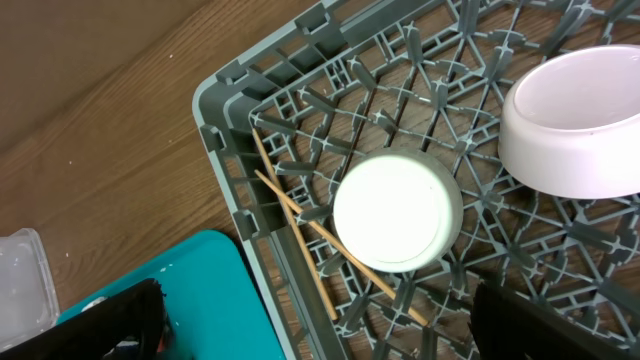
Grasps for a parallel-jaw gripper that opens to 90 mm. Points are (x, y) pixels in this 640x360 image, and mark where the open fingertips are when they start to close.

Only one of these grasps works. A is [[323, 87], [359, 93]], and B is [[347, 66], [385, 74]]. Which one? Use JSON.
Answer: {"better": "B", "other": "slips"}

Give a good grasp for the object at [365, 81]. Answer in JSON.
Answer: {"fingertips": [[348, 75], [382, 80]]}

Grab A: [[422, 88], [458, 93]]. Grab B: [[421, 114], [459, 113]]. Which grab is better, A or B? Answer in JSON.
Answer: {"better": "A", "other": "misses"}

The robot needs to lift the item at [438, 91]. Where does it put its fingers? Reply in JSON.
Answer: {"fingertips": [[421, 100], [459, 96]]}

